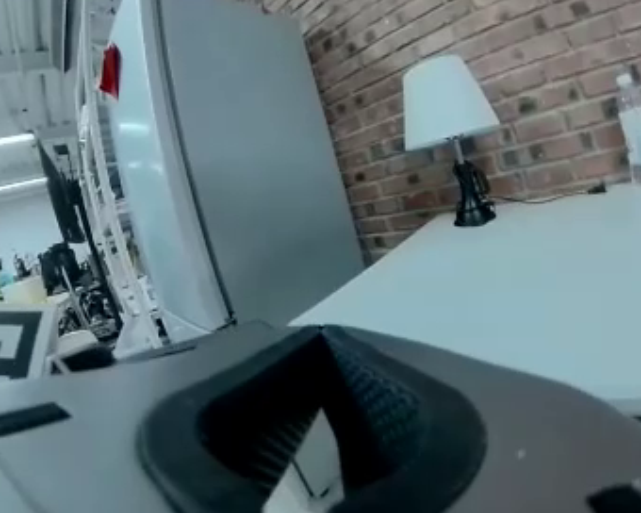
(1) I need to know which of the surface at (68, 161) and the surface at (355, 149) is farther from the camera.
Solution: the surface at (68, 161)
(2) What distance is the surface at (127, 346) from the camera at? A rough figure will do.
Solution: 1163 millimeters
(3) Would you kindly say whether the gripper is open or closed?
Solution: The gripper's fingertips appear to meet at the far end, so it looks closed, though this view doesn't make it certain.
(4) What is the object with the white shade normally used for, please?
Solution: Lighting up a room or table
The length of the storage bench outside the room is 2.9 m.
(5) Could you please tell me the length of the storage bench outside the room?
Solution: The storage bench outside the room is 2.9 m long.
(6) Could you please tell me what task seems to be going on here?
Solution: The task isn't clear from this view, as the gripper is only near a white surface with nothing plainly being handled.
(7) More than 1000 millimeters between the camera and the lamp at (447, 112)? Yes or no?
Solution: no
